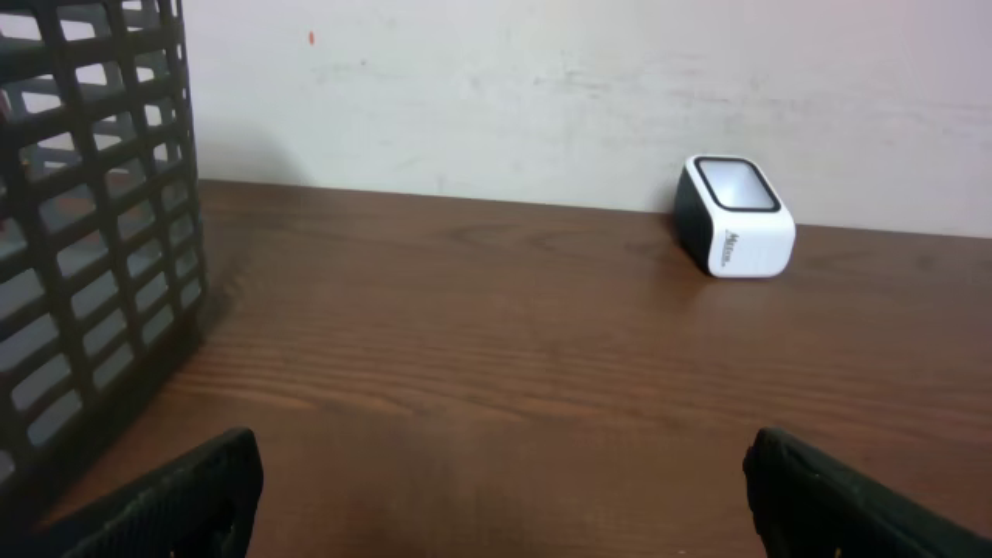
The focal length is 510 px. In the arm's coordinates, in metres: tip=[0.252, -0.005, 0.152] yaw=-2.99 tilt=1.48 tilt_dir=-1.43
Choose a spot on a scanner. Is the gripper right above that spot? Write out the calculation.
Scanner: pixel (737, 214)
Spot straight below the gripper: below the picture
Gap right in the picture ≈ 0.229 m
Gap up in the picture ≈ 0.365 m
Picture right, in the arm's axes = (cos(yaw), sin(yaw)) = (cos(-2.99), sin(-2.99)) = (-0.989, -0.151)
Picture up, in the arm's axes = (-sin(yaw), cos(yaw)) = (0.151, -0.989)
Move = gap right · picture right + gap up · picture up = 0.229 · (-0.989, -0.151) + 0.365 · (0.151, -0.989) = (-0.171, -0.396) m
Goal = tip + move = (0.252, -0.005) + (-0.171, -0.396) = (0.081, -0.401) m
Length of the move = √((-0.171)² + (-0.396)²) = 0.431 m
Lined up (within 0.02 m)? 0.431 ≥ 0.02, so no
